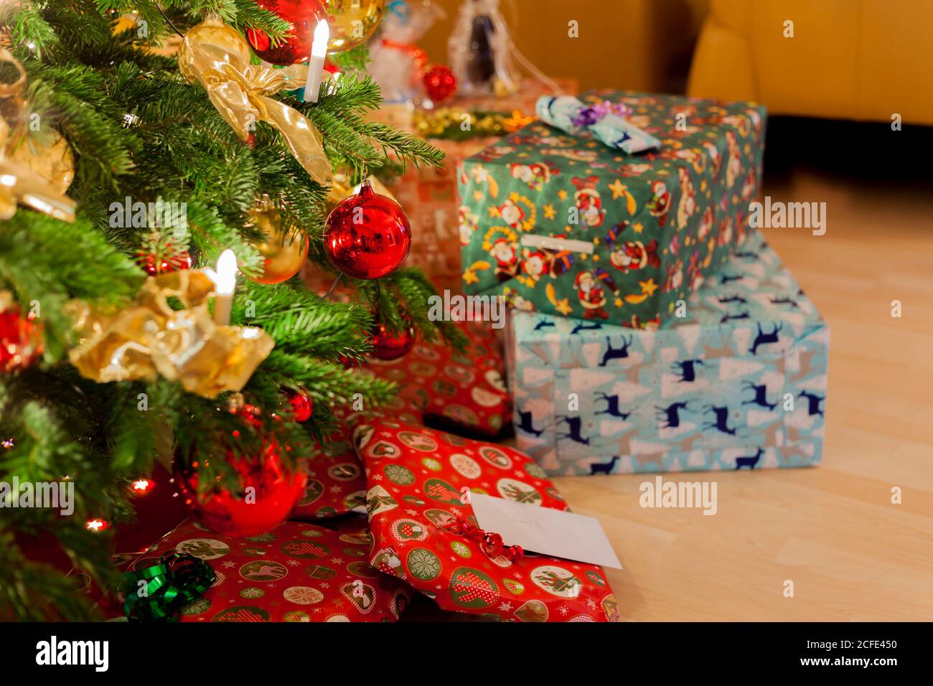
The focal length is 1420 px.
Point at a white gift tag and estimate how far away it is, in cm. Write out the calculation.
Location: (546, 530)
Endpoints: (471, 504), (615, 552)
Size in the image = sqrt((615 - 471)**2 + (552 - 504)**2) = 152 px
Actual size ~ 14.0 cm
Depth = focal length * actual size / size in the image = 1420 * 14.0 / 152 = 130.8 cm
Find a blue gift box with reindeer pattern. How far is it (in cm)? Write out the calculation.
Location: (677, 380)
Endpoints: (515, 408), (826, 354)
Size in the image = sqrt((826 - 515)**2 + (408 - 354)**2) = 316 px
Actual size ~ 32.3 cm
Depth = focal length * actual size / size in the image = 1420 * 32.3 / 316 = 145.1 cm
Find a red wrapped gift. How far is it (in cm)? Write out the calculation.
Location: (288, 576)
Endpoints: (134, 562), (409, 590)
Size in the image = sqrt((409 - 134)**2 + (590 - 562)**2) = 276 px
Actual size ~ 23.6 cm
Depth = focal length * actual size / size in the image = 1420 * 23.6 / 276 = 121.4 cm
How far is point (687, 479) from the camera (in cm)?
147.2
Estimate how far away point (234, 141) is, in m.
1.043
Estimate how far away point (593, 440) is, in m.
1.474
